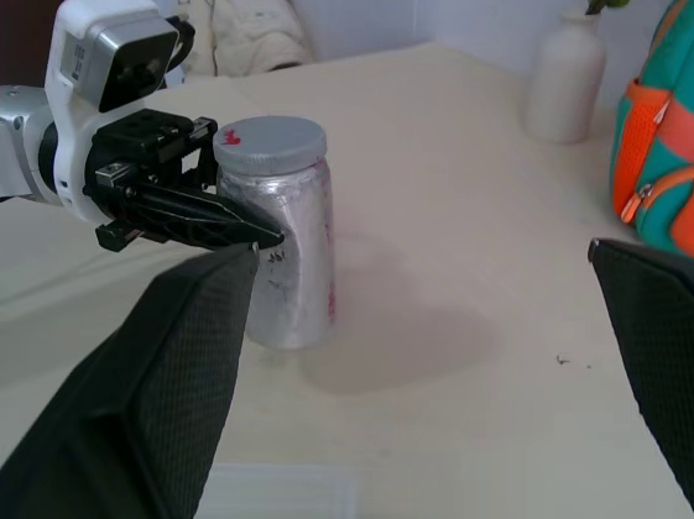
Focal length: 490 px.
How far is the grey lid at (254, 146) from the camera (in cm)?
23.4
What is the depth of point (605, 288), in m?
0.099
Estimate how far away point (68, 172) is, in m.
0.237
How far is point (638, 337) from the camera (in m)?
0.085
